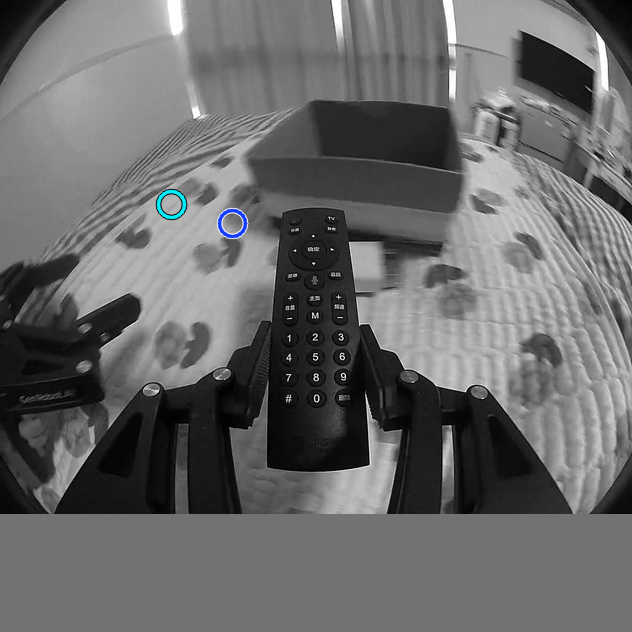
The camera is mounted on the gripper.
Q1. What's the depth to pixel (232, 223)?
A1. 31 cm

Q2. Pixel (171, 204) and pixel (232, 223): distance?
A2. 9 cm

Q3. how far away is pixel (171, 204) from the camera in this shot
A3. 27 cm

